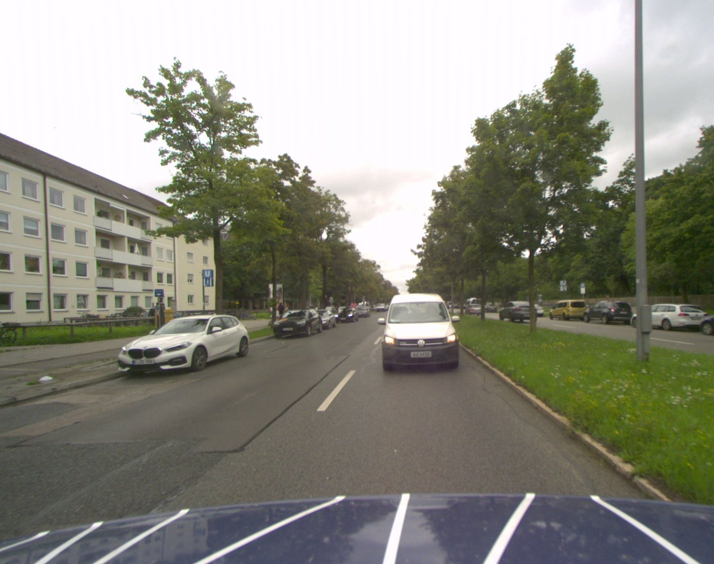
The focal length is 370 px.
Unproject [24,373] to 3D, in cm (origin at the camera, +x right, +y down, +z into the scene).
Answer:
(-857, 247, 1087)

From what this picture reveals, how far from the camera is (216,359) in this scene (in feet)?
36.3

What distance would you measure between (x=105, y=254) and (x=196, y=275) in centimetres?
1612

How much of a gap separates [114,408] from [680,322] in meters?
22.9

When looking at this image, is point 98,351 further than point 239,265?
No

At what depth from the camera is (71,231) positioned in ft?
120

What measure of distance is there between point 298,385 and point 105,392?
4.29 meters

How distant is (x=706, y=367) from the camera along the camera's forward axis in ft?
21.1

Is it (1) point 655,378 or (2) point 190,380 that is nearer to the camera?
(1) point 655,378

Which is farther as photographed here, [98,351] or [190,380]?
[98,351]

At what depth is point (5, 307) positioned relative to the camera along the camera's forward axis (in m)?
30.7

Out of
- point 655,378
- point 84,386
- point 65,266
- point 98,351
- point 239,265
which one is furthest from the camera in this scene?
point 239,265

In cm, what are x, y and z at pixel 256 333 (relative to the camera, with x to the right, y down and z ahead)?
(-559, 309, 2246)

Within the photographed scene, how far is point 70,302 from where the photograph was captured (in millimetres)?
35812

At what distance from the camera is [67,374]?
10836 mm

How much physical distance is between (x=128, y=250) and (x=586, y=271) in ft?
242

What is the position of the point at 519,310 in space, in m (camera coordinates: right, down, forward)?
(11.47, 2.00, 24.29)

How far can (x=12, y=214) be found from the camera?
31.7 metres

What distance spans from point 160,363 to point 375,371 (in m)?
5.12

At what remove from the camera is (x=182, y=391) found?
830 cm

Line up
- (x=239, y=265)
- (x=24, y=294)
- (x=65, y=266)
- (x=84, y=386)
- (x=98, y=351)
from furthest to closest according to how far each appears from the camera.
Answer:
(x=239, y=265) > (x=65, y=266) > (x=24, y=294) > (x=98, y=351) > (x=84, y=386)

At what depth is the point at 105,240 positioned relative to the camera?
142ft

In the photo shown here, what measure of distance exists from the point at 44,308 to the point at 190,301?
2112cm
